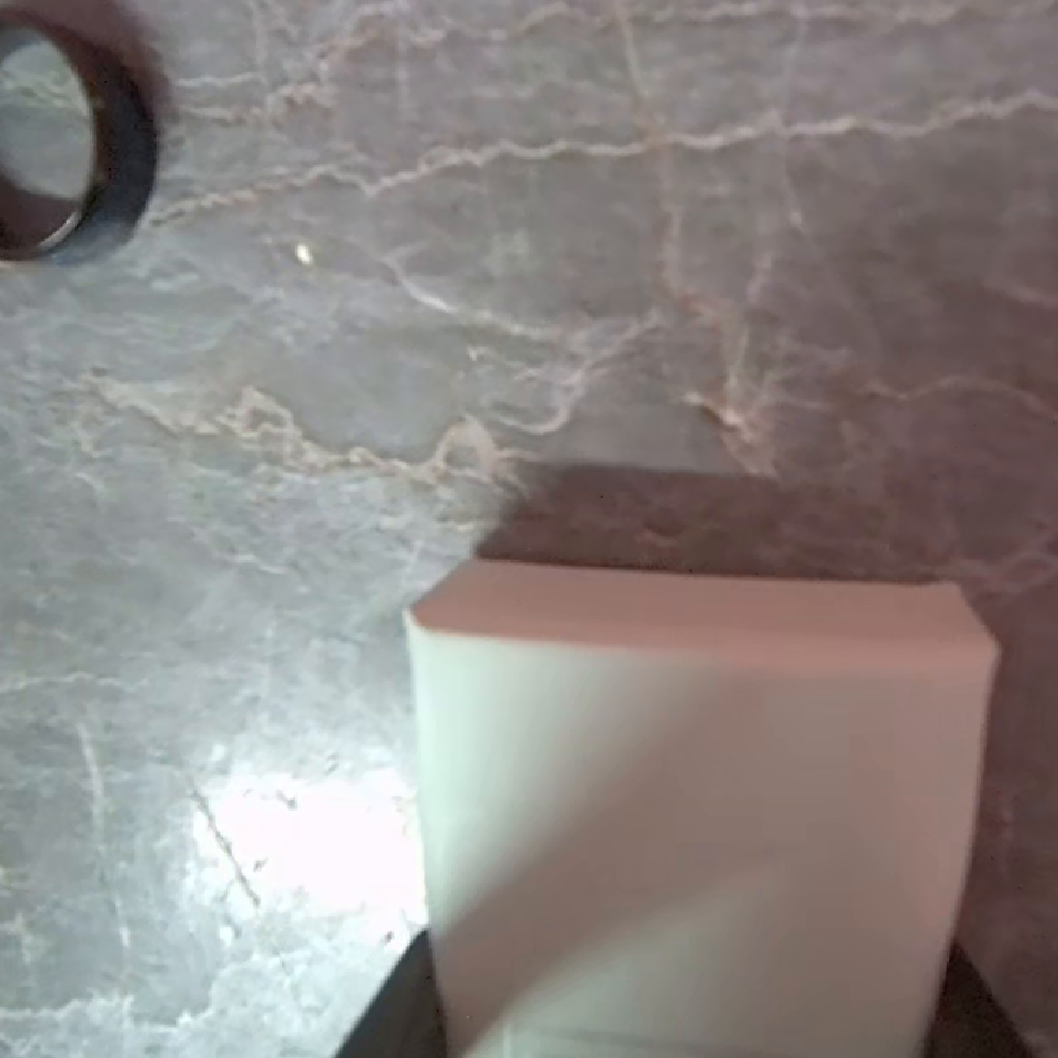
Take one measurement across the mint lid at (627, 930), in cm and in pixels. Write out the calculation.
Real size ≈ 4.6 cm
Edge pixels: (429, 930), (954, 930)
Size in pixels = 954 - 429 = 525 px
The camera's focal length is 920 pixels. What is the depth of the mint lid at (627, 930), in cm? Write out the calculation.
Distance from the camera = focal length * real size / size in pixels = 920 * 4.6 / 525 = 8.1 cm
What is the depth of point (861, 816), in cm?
7.7
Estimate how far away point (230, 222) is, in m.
0.097
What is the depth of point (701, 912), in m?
0.079
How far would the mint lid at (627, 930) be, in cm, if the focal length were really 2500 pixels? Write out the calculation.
Distance from the camera = focal length * real size / size in pixels = 2500 * 4.6 / 525 = 21.9 cm
